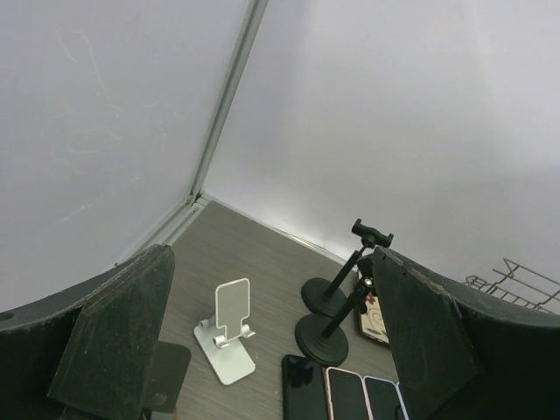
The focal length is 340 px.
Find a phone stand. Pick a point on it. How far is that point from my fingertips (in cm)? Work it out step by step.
Where the fingertips would meet: at (273, 254), depth ≈ 14.9 cm
Phone stand: at (219, 334), depth ≈ 52.6 cm
Forward = object depth − fingertip depth = 52.6 − 14.9 = 37.7 cm
Right of the fingertips ≈ -9.1 cm
Down from the fingertips ≈ 17.0 cm
Distance = √(forward² + right² + down²) = √(37.7² + (-9.1)² + 17.0²) = 42.3 cm
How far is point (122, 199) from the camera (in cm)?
55.8
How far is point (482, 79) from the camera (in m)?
0.679
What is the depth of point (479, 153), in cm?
74.6
